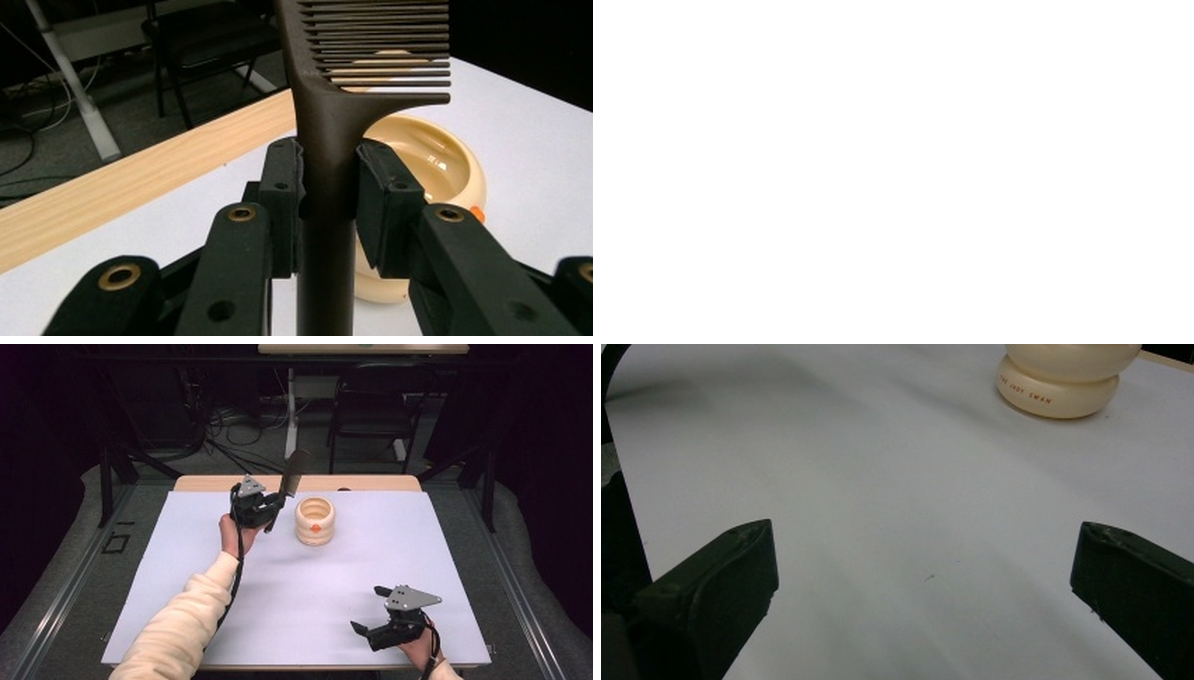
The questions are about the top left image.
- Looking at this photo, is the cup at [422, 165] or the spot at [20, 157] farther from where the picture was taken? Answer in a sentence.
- Comparing how far the cup at [422, 165] and the spot at [20, 157] are from the camera, the farther is the spot at [20, 157].
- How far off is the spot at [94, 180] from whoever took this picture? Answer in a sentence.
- The distance from the camera to the spot at [94, 180] is 13.5 inches.
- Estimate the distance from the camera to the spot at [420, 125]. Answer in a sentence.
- In camera coordinates, the spot at [420, 125] has a depth of 8.6 inches.
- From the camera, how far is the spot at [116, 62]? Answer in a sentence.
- The spot at [116, 62] has a depth from the camera of 70.9 inches.
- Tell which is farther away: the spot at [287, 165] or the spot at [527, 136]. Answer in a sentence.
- Between the spot at [287, 165] and the spot at [527, 136], the object deeper in the scene is the spot at [527, 136].
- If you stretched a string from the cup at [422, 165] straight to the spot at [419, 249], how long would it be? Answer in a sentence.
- The direct distance between the cup at [422, 165] and the spot at [419, 249] works out to 7.1 inches.
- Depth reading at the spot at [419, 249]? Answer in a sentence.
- The spot at [419, 249] lies at roughly 2.9 inches from the camera.
